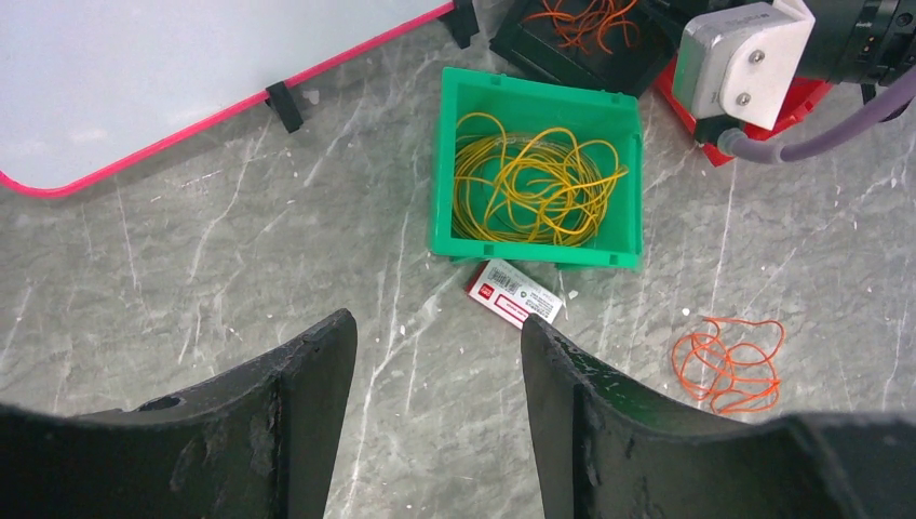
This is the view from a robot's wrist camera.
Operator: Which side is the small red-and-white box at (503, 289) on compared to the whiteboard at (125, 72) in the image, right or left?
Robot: right
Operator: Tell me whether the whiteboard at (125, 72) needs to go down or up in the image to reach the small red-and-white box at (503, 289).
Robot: down
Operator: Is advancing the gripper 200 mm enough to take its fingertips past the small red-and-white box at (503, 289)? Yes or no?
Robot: yes
